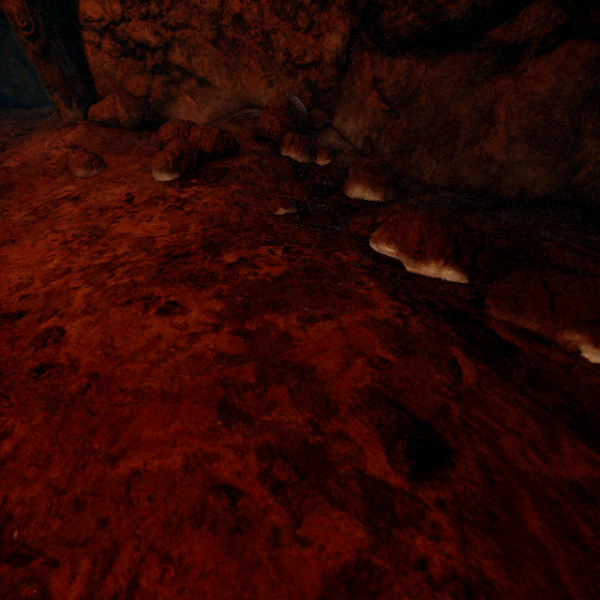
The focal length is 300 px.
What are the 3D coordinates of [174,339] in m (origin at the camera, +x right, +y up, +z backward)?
(-0.27, -0.08, -0.64)

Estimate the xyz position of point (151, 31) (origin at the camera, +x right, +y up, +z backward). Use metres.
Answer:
(-1.07, 1.94, -2.17)

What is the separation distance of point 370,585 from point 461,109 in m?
1.84

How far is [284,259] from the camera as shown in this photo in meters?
0.96

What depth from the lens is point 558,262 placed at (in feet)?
3.28

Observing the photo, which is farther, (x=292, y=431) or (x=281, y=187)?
(x=281, y=187)

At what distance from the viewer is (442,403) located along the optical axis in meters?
0.52

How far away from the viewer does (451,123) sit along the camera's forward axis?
151 cm

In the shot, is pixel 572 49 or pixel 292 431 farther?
pixel 572 49

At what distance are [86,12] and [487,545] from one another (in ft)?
10.8

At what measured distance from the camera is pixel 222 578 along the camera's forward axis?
337 millimetres

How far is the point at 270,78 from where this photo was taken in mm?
2150

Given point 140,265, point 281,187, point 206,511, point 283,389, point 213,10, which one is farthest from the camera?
point 213,10

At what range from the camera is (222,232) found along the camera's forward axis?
1.17 metres

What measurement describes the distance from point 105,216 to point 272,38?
5.40 ft

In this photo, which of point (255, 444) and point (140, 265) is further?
point (140, 265)

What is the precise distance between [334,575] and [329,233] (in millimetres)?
1079

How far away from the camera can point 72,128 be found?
2172mm

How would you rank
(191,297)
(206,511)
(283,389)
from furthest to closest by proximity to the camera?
(191,297) > (283,389) > (206,511)

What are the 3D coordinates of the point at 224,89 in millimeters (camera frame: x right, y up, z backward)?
(-593, 1653, -2355)

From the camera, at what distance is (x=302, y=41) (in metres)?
1.93

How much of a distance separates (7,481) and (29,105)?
229 inches

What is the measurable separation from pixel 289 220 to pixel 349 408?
0.98 m
